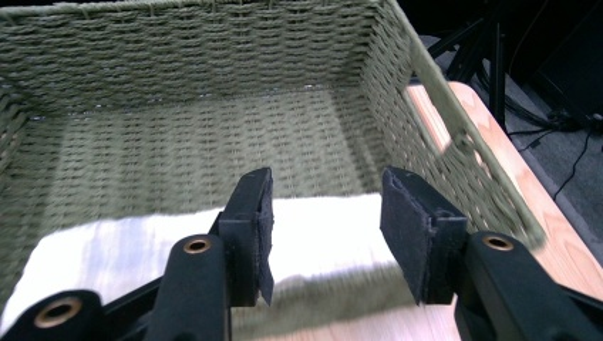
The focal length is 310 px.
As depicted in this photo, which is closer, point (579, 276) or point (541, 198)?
point (579, 276)

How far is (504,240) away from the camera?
6.8cm

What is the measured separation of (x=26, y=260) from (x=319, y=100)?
316 mm

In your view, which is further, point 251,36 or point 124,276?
point 251,36

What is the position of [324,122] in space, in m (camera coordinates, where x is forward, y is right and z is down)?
(0.350, 0.027, -0.053)

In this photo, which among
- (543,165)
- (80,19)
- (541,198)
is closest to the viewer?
(80,19)

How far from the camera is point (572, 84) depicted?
3.993 ft

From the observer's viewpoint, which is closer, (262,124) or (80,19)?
(80,19)

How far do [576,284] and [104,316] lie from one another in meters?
0.355

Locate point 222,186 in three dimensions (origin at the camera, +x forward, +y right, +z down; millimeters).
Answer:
(299, -76, 16)

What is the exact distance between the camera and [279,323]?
0.230 m

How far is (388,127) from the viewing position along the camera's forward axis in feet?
1.055

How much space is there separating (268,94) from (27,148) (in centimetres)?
25.1

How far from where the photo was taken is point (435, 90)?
0.233 meters

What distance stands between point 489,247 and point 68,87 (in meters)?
0.373

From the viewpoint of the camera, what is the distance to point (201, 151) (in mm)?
319

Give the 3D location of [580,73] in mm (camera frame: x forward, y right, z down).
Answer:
(1182, 1077, -374)

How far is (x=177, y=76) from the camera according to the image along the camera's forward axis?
12.59 inches

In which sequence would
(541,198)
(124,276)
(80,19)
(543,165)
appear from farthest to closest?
1. (543,165)
2. (541,198)
3. (80,19)
4. (124,276)

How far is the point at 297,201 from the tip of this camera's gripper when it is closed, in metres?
0.175

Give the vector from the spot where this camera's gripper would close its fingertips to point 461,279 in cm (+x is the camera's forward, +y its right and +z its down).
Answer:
(-4.1, 2.8, 1.9)

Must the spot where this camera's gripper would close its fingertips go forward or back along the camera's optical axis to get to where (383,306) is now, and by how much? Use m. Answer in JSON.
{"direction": "forward", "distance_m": 0.134}

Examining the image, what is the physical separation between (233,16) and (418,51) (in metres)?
0.168

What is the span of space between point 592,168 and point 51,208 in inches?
62.32

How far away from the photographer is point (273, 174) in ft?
1.018

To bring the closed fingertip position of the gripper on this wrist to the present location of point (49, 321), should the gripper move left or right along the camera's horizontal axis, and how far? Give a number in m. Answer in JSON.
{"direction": "left", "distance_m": 0.053}

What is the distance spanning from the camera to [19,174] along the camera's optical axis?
292mm
